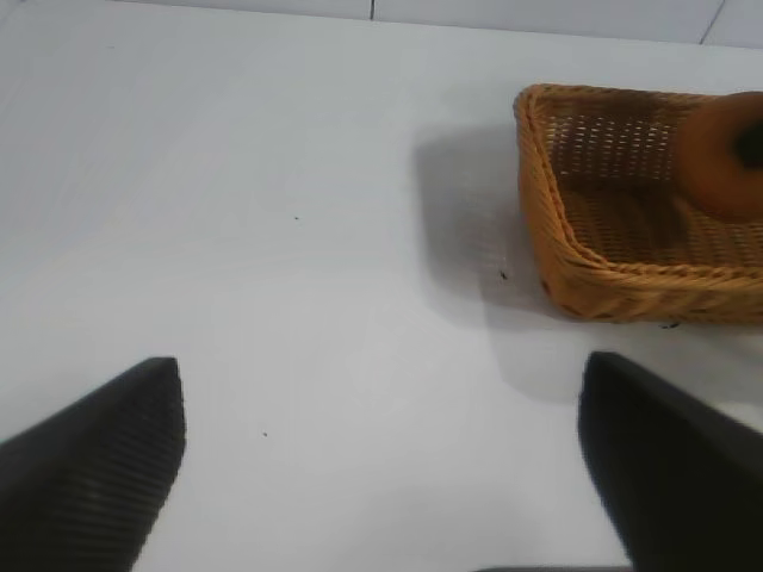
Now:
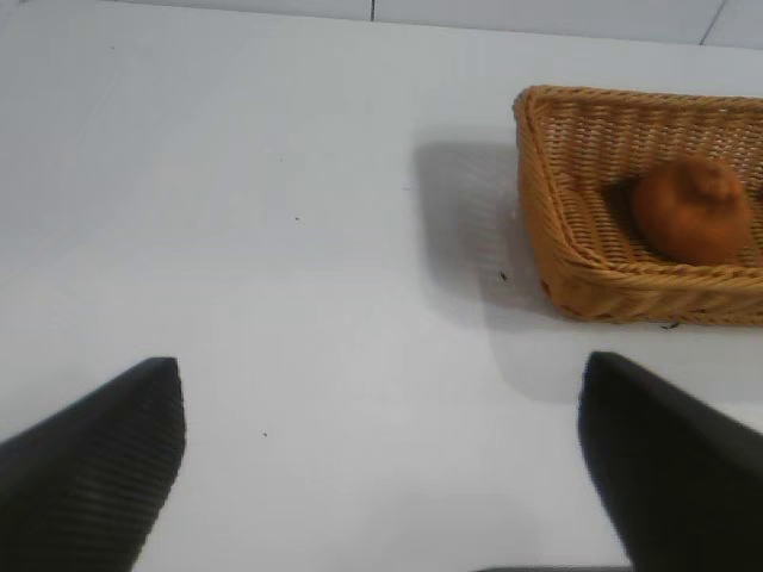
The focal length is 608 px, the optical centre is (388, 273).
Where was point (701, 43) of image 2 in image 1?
[701, 42]
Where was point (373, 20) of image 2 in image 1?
[374, 20]
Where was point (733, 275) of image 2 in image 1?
[734, 276]
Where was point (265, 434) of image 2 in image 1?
[264, 434]
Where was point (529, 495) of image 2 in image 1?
[529, 495]
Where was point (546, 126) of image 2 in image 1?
[547, 125]
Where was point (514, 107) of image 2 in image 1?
[515, 106]
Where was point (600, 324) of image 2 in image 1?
[600, 324]
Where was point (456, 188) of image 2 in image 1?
[455, 188]
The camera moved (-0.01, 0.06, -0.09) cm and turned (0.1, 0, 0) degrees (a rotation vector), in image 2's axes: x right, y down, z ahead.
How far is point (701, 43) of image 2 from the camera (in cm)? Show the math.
In image 1: (701, 42)
Lens distortion: small
Without the rotation = (701, 42) rotated by (-0.1, 0, 0) degrees = (701, 43)
Shift in x = 701 - 701 = 0 px, too small to triangulate
Estimated depth ~ 71.6 cm
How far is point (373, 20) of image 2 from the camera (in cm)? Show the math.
In image 1: (374, 20)
Lens distortion: small
Without the rotation = (374, 20) rotated by (-0.1, 0, 0) degrees = (374, 21)
Shift in x = 374 - 373 = 1 px, too small to triangulate
Estimated depth ~ 68.7 cm
